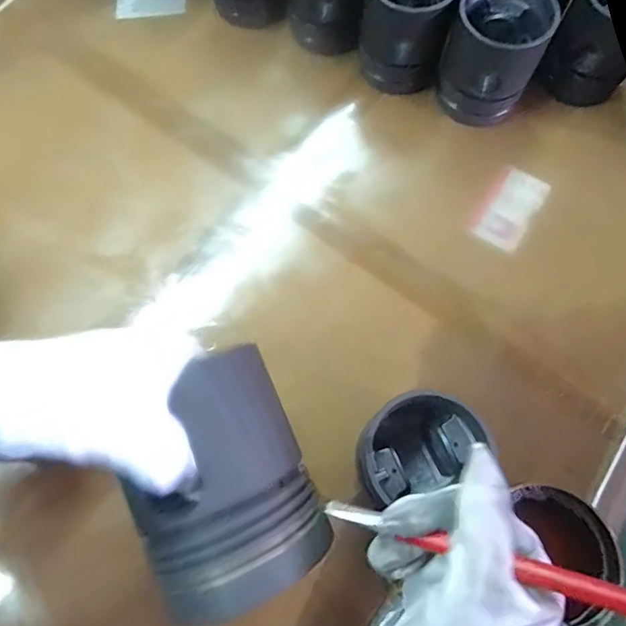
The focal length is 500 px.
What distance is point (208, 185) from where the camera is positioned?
535 millimetres

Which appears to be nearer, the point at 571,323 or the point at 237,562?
the point at 237,562

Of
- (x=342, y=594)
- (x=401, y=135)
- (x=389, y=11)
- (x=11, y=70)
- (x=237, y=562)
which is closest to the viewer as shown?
(x=237, y=562)

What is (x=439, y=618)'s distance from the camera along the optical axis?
20.7 centimetres

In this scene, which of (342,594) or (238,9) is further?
(238,9)

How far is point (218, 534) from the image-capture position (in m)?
0.224

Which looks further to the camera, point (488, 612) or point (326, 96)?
point (326, 96)

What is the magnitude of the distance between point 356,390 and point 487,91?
0.337 metres

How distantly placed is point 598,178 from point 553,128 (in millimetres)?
75

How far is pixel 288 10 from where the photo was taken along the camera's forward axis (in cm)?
60.4

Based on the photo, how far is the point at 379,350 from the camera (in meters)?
0.484

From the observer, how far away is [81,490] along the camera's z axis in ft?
1.488

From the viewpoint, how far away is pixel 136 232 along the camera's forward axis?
20.40 inches

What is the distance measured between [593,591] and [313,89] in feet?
1.772

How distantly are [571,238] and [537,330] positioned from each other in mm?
113

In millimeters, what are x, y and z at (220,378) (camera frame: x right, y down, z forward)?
(-42, 29, 228)

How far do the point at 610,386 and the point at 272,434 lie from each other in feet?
1.214

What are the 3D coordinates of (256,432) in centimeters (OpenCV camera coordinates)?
(-2.6, 5.4, 23.0)

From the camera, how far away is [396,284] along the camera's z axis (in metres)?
0.505

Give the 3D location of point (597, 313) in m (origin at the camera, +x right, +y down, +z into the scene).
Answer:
(0.273, 0.001, 0.489)

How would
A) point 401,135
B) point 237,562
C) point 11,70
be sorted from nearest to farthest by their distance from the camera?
point 237,562
point 401,135
point 11,70

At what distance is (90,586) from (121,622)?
0.040 metres

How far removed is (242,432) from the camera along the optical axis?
22.8cm
